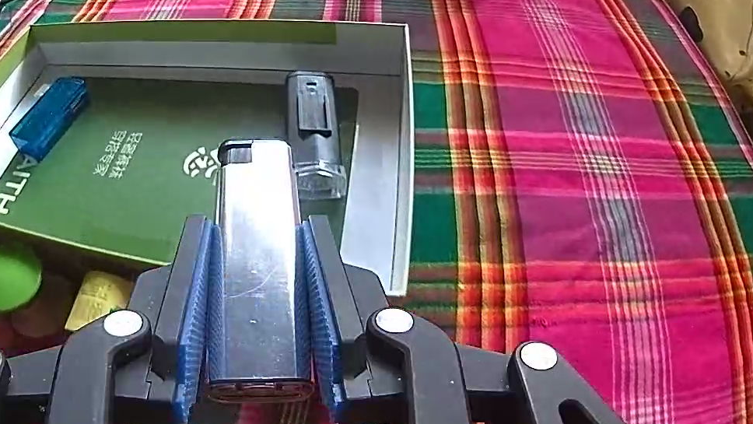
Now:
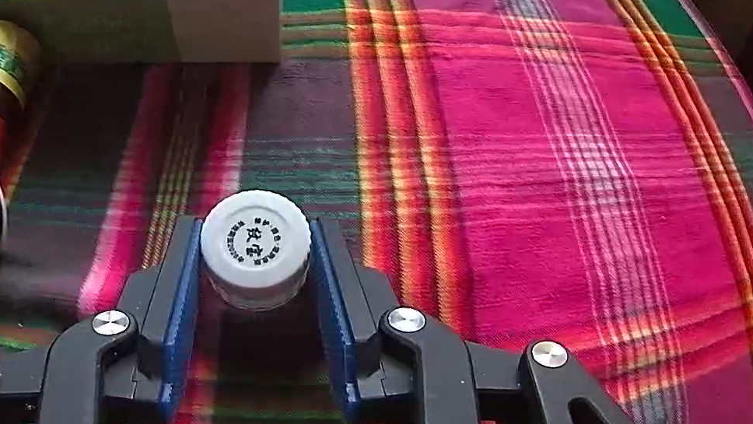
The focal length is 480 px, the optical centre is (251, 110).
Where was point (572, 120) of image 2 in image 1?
[639, 385]
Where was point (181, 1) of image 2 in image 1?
hidden
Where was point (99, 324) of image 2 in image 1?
on the gripper
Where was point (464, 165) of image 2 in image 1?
out of view
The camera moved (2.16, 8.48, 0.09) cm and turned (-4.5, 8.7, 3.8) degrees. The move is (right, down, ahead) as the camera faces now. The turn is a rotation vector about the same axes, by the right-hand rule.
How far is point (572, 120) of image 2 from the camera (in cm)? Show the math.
In image 1: (639, 385)
Lens distortion: too large to triangulate
Depth by eye ≈ 14.7 cm
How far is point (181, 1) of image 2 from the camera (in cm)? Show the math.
In image 1: hidden, so can't triangulate
Depth by eye ≈ 15.5 cm
